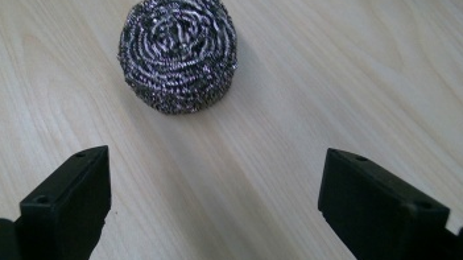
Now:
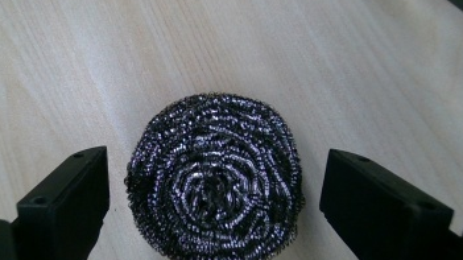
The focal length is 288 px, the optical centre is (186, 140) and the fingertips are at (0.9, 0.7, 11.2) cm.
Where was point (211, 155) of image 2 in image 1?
[172, 13]
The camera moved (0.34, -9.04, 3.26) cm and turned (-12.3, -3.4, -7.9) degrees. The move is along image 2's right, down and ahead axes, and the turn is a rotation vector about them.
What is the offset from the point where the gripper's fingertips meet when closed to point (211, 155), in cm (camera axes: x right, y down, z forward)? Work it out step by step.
In image 1: (172, 13)
Lens distortion: small
Without the rotation = (172, 13) rotated by (12.3, 3.4, 7.9) degrees = (213, -70)
Parallax in y = -70 - 155 = -225 px
Pixels from centre = -70 - 140 = -210 px
Depth = (focal length × move down - pixels from centre × move ahead) / parallax = (288 × (-9.04) - (-210) × 3.26) / (-225) = (-2603.52 - (-684.6)) / (-225) = -1918.92 / (-225) = 8.5 cm
Right of the camera = (x - centre x) × depth / focal length = (211 - 186) × 8.5 / 288 = 0.7 cm
Down from the camera = (y - centre y) × depth / focal length = (155 - 140) × 8.5 / 288 = 0.4 cm
Offset = (right, down, depth) - fingertips = (0.7, 0.4, 8.5) - (0.9, 0.7, 11.2) = (-0.2, -0.3, -2.7) cm
Would the fingertips close on that exact spot? maybe
